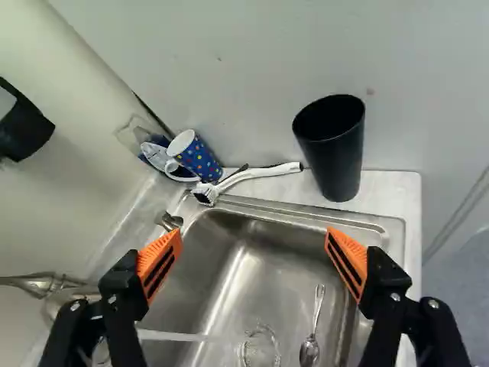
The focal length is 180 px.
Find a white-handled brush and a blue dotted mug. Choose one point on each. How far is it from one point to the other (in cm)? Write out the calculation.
White-handled brush: pixel (206, 193), depth ≈ 46.0 cm
Blue dotted mug: pixel (187, 148), depth ≈ 43.3 cm
Offset in the image plane ≈ 11.3 cm
Depth offset = 46.0 − 43.3 = 2.7 cm
Distance = √(offset in the image plane² + depth offset²) = √(11.3² + 2.7²) = 11.6 cm
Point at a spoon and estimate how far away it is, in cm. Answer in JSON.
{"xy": [309, 347], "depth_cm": 40.4}
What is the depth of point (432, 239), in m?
0.439
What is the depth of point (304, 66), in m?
0.241
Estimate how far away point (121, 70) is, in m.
0.396
